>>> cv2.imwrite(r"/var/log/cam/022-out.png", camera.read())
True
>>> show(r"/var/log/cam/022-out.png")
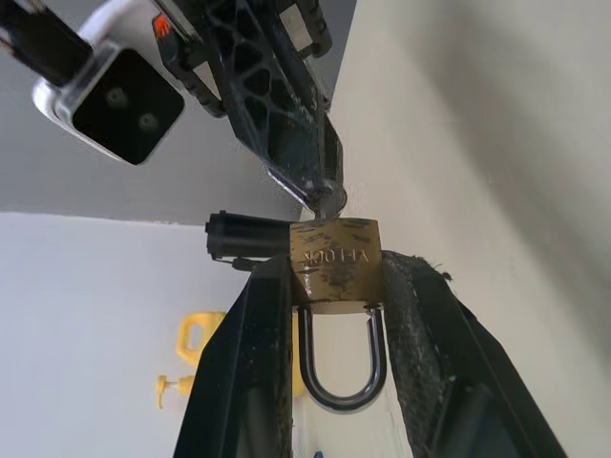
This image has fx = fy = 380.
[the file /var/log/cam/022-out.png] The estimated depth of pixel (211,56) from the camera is 128 millimetres.
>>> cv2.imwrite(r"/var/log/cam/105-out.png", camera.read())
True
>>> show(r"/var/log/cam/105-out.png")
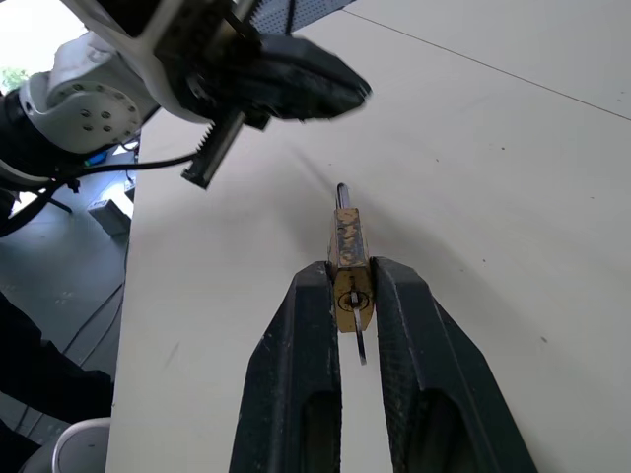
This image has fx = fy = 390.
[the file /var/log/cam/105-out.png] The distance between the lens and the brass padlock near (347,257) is 97 millimetres.
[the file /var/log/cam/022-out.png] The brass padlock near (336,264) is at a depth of 97 millimetres.
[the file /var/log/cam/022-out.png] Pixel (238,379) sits 61 millimetres from the camera.
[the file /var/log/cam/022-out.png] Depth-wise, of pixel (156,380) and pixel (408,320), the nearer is pixel (408,320).
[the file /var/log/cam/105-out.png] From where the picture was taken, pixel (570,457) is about 146 millimetres away.
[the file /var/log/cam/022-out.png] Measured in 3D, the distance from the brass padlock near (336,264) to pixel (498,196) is 134 millimetres.
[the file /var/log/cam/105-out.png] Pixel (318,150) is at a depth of 347 millimetres.
